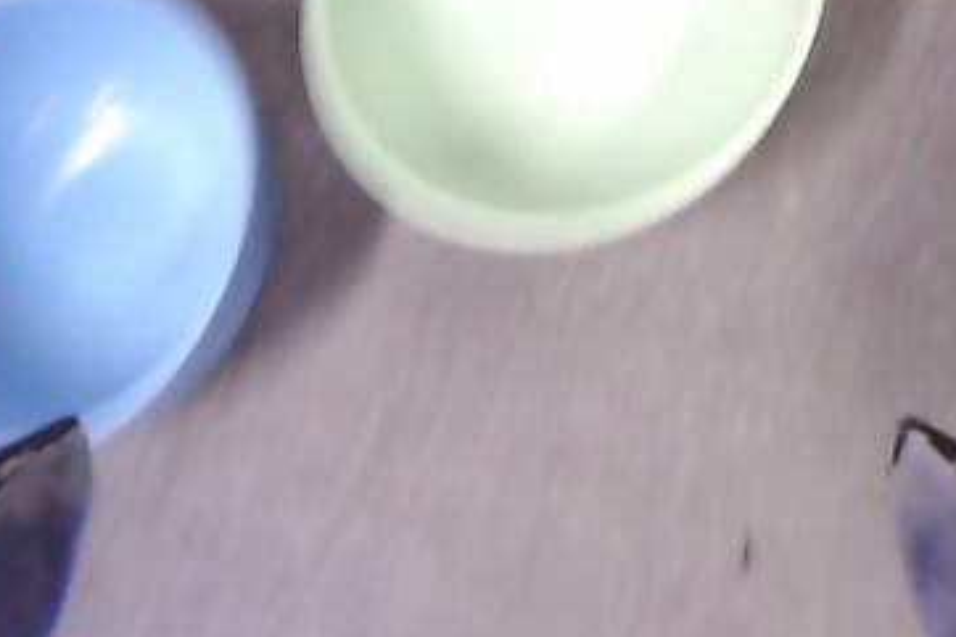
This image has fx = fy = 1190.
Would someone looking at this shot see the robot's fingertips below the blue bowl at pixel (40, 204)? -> yes
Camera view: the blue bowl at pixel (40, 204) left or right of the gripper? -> left
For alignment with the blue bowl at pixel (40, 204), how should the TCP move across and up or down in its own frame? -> 14.7 centimeters left; 6.5 centimeters down
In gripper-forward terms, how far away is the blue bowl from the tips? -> 25.0 centimeters
